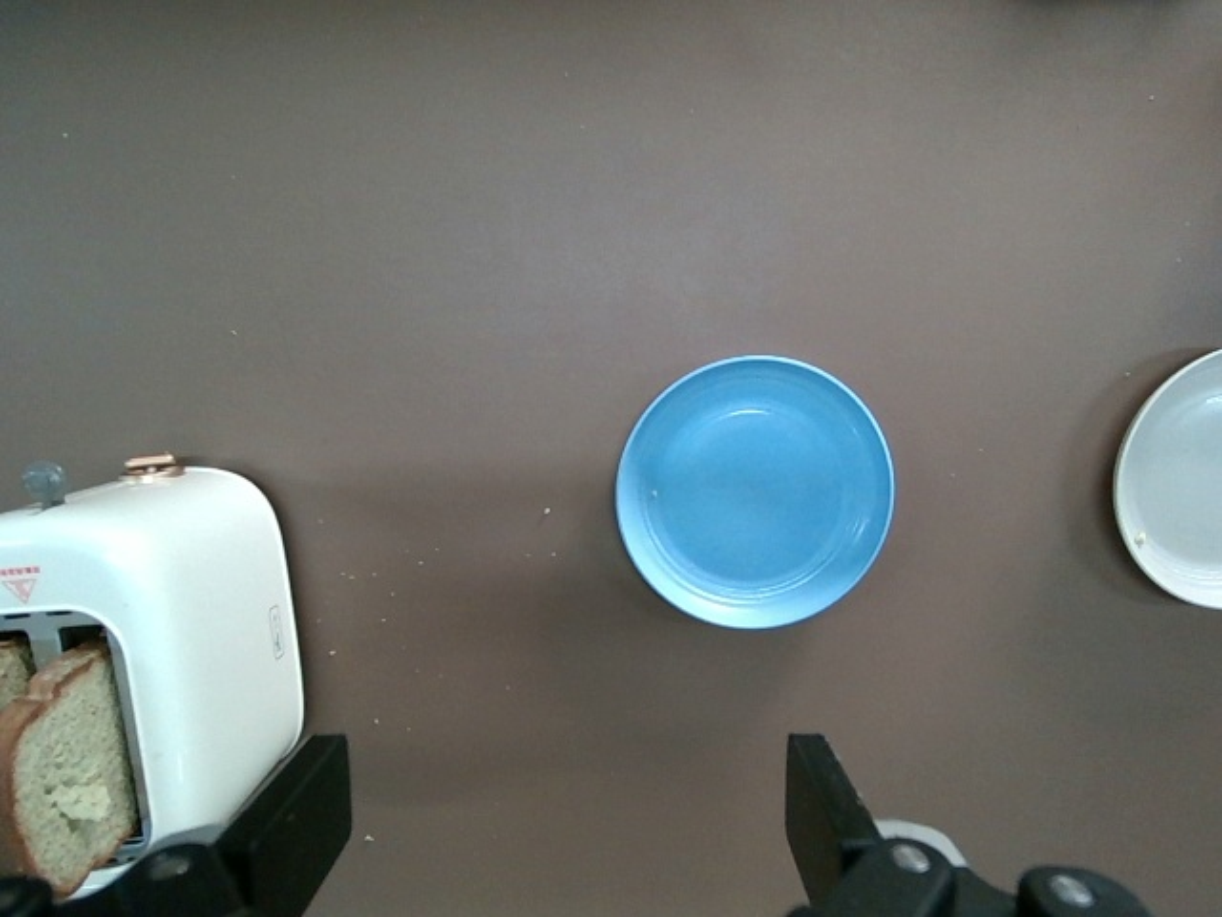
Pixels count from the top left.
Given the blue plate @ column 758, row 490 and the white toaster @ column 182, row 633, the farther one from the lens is the blue plate.
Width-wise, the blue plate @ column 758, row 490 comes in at 7.8 inches.
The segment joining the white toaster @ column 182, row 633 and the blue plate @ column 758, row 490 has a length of 14.9 inches.
